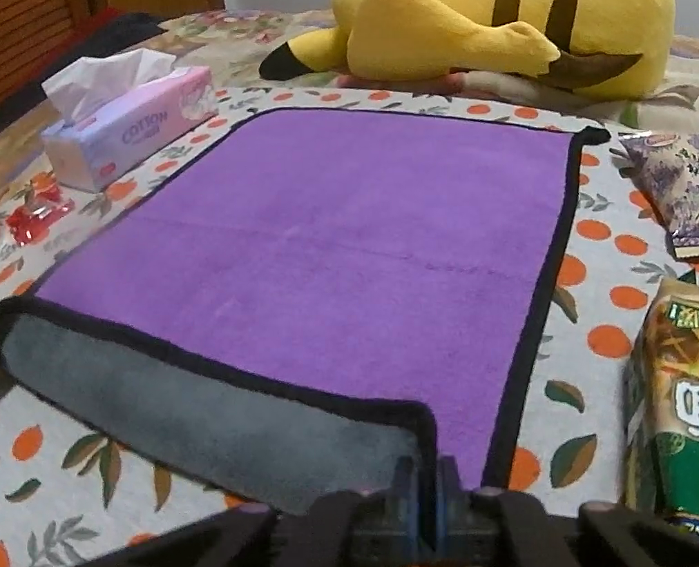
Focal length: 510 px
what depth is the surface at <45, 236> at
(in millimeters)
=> Roughly 371 millimeters.
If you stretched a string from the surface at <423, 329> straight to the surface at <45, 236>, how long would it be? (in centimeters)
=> About 32.9 centimeters.
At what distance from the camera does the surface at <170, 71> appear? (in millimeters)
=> Roughly 466 millimeters.
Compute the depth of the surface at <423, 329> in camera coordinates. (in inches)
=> Depth: 8.9 inches.
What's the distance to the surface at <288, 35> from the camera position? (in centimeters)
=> 81.0 centimeters or so.
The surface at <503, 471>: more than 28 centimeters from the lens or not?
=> No.
